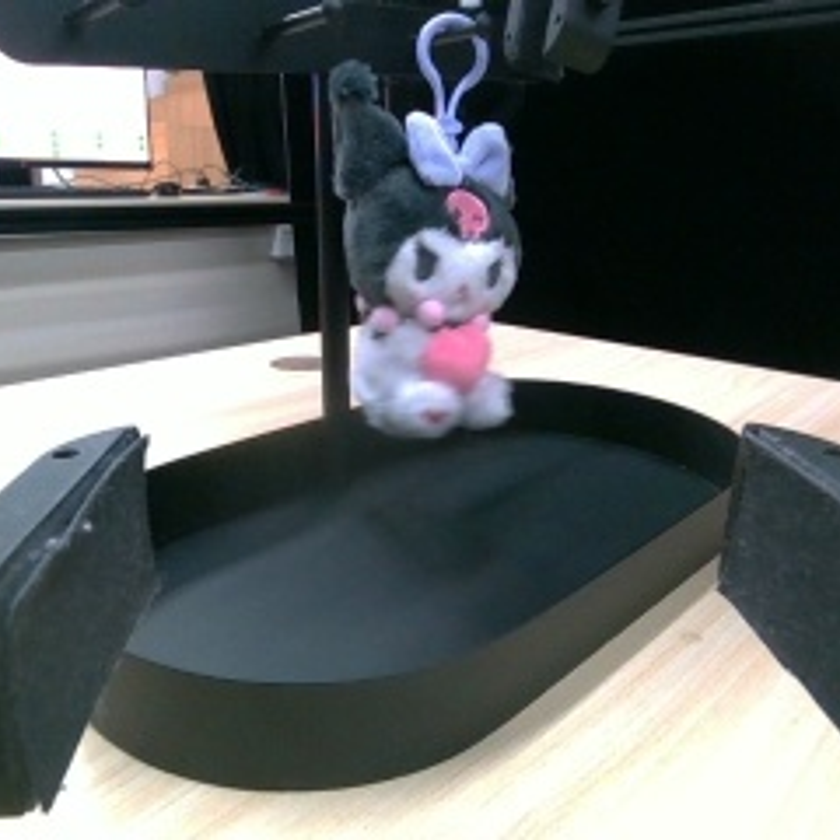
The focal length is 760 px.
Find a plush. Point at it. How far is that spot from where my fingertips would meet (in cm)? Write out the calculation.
Where the fingertips would meet: pixel (429, 471), depth ≈ 11.4 cm
Plush: pixel (421, 190), depth ≈ 27.0 cm
Ahead = object depth - fingertip depth = 27.0 - 11.4 = 15.6 cm
Right of the fingertips ≈ 1.1 cm
Down from the fingertips ≈ -8.9 cm
Distance = √(ahead² + right² + down²) = √(15.6² + 1.1² + (-8.9)²) = 18.0 cm
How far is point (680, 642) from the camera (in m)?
0.234
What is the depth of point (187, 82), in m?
1.813
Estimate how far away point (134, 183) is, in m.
1.854
